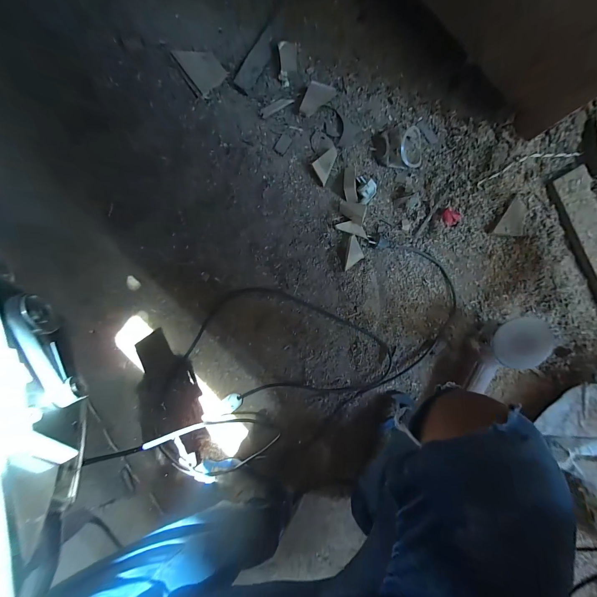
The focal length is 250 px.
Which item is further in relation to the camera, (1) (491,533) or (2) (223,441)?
(2) (223,441)

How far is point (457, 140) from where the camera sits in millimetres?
500

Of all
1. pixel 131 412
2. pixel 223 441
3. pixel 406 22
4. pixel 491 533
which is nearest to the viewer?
pixel 491 533

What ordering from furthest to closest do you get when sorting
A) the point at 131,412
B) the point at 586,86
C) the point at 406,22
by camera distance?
the point at 131,412, the point at 406,22, the point at 586,86

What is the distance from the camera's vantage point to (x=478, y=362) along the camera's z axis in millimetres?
497

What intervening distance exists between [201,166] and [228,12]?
1.004 feet

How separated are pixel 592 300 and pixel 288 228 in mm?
651

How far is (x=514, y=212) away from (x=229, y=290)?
605mm

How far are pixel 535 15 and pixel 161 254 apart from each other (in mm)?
737

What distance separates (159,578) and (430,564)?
0.984 ft

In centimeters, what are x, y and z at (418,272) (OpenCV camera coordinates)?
(26.3, -5.7, 54.9)

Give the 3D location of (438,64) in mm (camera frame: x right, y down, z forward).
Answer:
(277, -462, 497)

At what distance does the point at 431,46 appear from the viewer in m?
0.499

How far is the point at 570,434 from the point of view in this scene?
1.552 ft

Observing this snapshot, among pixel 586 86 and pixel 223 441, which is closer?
pixel 586 86

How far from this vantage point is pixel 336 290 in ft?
1.831

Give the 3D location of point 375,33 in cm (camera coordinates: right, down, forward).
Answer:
(15.3, -52.9, 50.0)

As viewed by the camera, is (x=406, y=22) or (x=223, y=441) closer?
(x=406, y=22)

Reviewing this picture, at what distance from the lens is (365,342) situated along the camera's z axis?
1.859 ft

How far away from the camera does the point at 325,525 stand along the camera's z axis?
58.6cm

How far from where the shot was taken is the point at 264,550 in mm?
447

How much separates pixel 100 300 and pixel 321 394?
0.584 metres

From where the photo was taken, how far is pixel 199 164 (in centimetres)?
54.3
